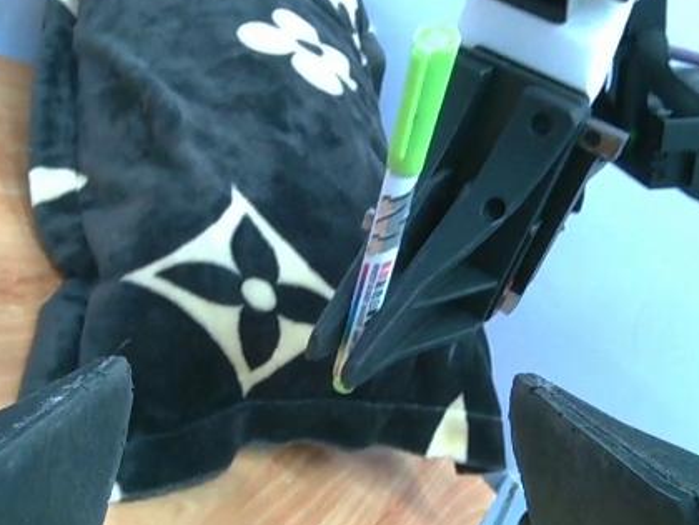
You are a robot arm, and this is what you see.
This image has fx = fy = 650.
the bright green pen cap @ column 435, row 49 distance from fingertips: 4 inches
